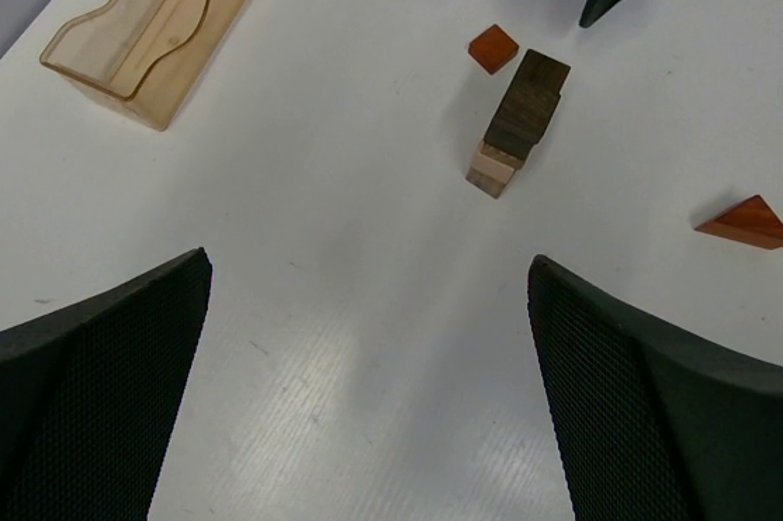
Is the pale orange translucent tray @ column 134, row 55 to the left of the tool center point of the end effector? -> Yes.
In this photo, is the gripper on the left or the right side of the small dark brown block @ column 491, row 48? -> Left.
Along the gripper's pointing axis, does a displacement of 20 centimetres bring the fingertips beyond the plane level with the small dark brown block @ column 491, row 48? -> No.
